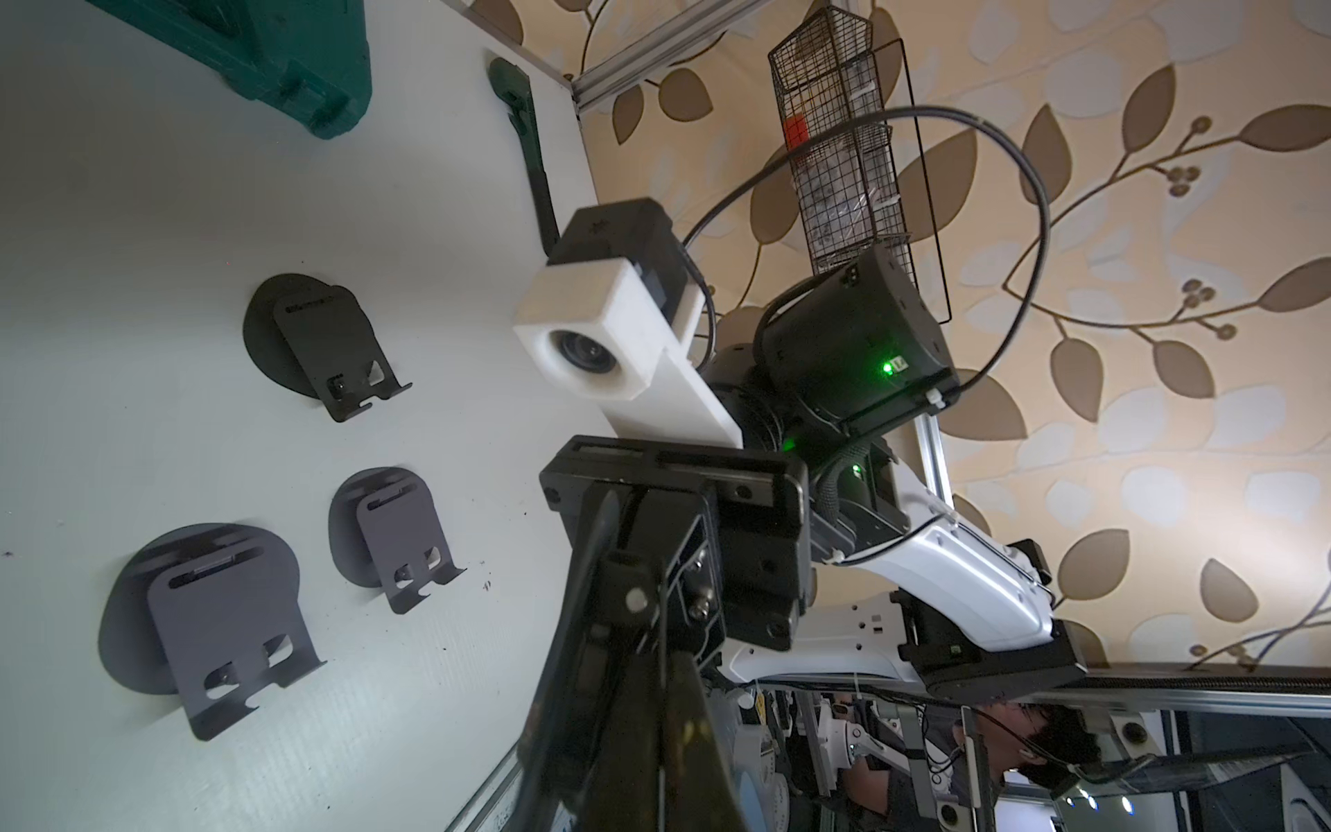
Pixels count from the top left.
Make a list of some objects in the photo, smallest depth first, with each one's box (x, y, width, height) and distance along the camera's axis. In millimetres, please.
1. gray metal bracket: [147, 535, 176, 205]; 255 mm
2. dark green tool: [89, 0, 283, 139]; 311 mm
3. gray metal bracket: [272, 286, 140, 136]; 330 mm
4. gray metal bracket: [329, 467, 136, 147]; 340 mm
5. dark green tool: [487, 58, 72, 198]; 569 mm
6. black wire basket: [769, 7, 149, 280]; 630 mm

